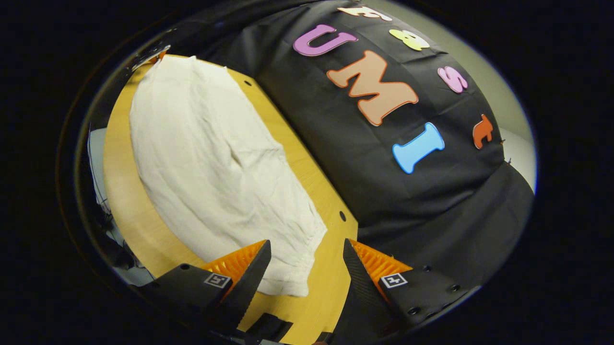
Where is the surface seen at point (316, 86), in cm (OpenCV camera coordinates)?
(4.0, -47.4, 60.2)

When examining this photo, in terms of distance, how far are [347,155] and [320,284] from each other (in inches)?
23.14

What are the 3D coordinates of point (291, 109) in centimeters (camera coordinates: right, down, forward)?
(-8.1, -37.1, 69.0)

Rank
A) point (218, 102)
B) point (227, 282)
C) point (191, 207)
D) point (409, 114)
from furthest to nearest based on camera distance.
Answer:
1. point (409, 114)
2. point (218, 102)
3. point (191, 207)
4. point (227, 282)

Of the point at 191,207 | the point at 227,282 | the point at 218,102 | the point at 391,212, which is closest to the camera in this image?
the point at 227,282

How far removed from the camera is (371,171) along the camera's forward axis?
677 millimetres

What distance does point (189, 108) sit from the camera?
244mm

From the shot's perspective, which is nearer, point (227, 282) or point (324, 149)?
point (227, 282)

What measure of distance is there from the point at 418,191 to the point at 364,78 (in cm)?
69.5

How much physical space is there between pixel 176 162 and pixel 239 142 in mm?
182

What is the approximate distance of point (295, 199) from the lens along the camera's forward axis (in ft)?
1.399

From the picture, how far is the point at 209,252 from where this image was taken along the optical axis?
6.08 inches

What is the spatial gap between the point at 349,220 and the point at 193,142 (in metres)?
0.714

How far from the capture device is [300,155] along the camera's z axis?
0.637m

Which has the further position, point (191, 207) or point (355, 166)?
point (355, 166)

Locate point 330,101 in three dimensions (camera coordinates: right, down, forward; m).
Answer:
(0.104, -0.384, 0.613)

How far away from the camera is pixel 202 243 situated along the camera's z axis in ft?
0.503

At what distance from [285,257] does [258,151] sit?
299 mm

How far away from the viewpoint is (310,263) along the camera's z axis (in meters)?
0.308

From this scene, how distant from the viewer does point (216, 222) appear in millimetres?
193

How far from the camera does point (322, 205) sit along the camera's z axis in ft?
1.808

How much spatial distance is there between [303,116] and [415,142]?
0.556 meters

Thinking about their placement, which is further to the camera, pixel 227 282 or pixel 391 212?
pixel 391 212
